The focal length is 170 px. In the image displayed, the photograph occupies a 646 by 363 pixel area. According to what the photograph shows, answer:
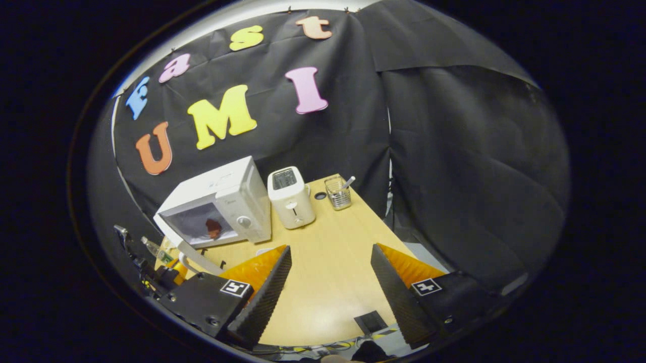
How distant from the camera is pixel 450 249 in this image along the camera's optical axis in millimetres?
684

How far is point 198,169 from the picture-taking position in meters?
0.70

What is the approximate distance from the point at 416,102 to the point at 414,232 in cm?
100.6

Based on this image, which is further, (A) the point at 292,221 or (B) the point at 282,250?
(A) the point at 292,221

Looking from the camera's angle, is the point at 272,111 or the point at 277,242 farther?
the point at 272,111

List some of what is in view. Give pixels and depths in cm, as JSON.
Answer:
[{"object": "microwave", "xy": [217, 189], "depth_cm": 39.0}]

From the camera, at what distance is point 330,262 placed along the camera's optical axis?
1.309 ft

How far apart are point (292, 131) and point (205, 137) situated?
49.4cm

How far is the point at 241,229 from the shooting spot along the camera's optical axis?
44.0 centimetres

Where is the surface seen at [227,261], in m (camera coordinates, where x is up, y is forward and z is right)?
(-0.299, 0.429, -0.341)

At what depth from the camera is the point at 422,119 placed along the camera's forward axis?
59.7cm

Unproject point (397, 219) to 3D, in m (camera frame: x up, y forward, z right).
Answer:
(-0.306, 1.219, 0.604)

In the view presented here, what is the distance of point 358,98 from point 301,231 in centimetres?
82.7

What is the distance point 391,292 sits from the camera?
0.261 feet

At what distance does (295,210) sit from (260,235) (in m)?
0.15

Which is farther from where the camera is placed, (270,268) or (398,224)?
(398,224)

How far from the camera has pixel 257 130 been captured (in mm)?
728

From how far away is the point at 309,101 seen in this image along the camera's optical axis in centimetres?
72.0
